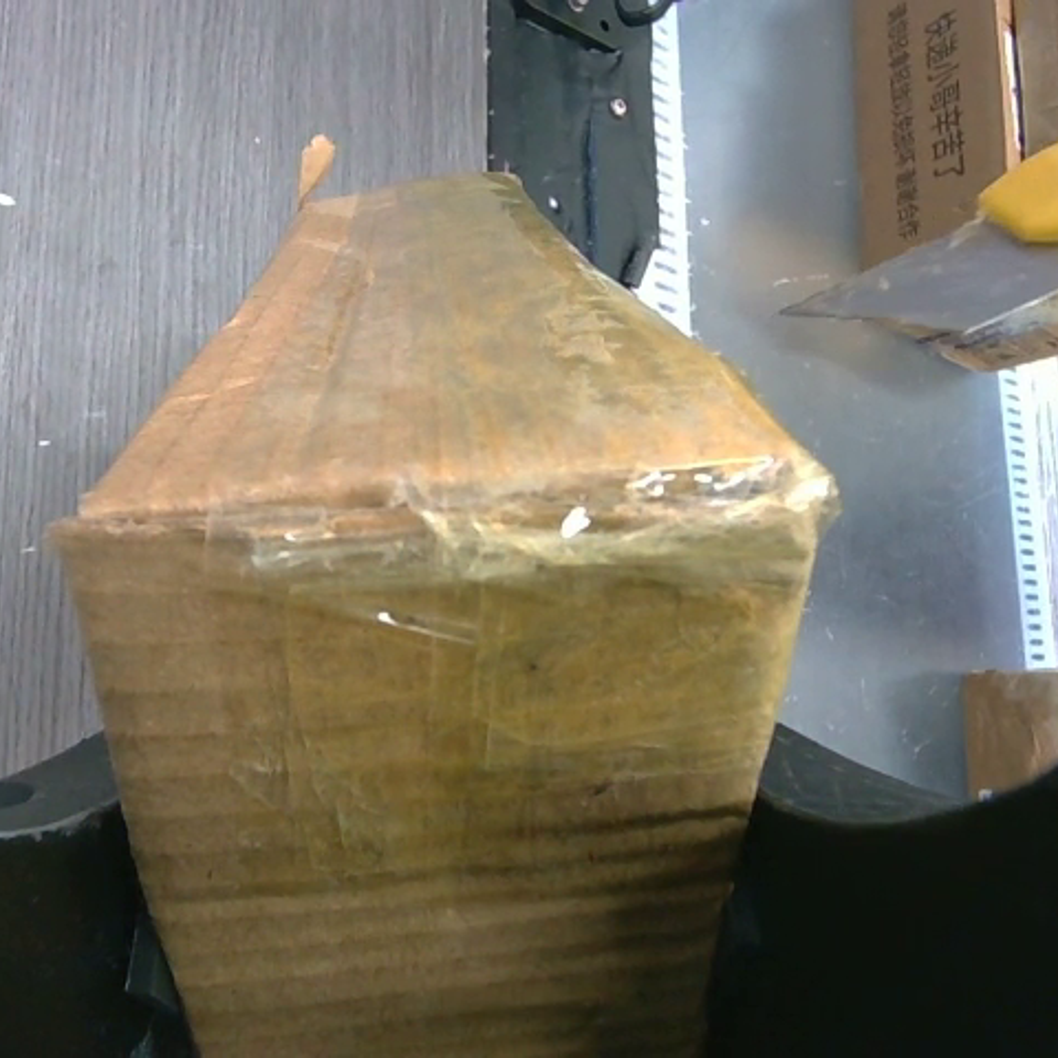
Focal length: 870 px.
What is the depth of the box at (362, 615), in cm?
6.1
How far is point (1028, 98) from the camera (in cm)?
49.5
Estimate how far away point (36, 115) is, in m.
0.288
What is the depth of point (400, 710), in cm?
6.2
